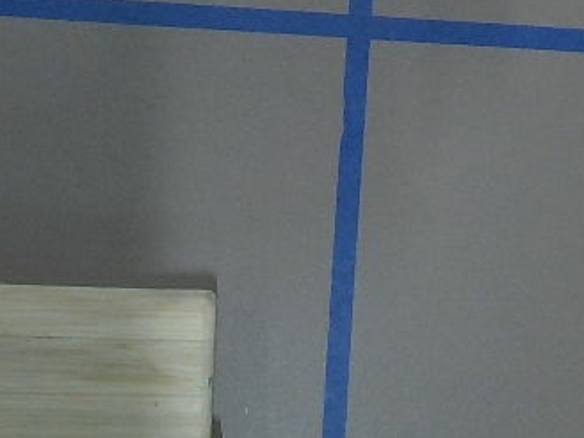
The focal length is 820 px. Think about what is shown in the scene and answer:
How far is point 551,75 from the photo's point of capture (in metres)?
0.358

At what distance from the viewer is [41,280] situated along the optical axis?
35.6 cm

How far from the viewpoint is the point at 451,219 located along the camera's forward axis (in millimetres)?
362

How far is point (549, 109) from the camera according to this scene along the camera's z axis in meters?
0.360

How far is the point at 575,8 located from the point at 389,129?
0.099 m

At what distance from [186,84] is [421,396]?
171 mm

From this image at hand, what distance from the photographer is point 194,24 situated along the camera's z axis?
350mm

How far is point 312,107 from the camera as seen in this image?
0.355m

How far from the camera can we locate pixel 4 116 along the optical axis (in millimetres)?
350

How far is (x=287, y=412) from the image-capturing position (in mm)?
366

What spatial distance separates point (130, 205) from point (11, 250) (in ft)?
0.177

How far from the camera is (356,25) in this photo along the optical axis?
1.158 feet

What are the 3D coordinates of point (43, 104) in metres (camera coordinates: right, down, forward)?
(-0.106, -0.049, 0.350)

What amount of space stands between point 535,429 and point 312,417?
0.099 meters

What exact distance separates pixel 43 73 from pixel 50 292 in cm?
9.3

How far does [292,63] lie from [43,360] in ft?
0.531

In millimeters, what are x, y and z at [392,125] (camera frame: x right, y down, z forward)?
(44, -41, 357)

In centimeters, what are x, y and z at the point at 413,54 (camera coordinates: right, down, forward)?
(5.3, -7.2, 35.5)

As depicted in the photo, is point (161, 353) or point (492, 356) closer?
point (161, 353)
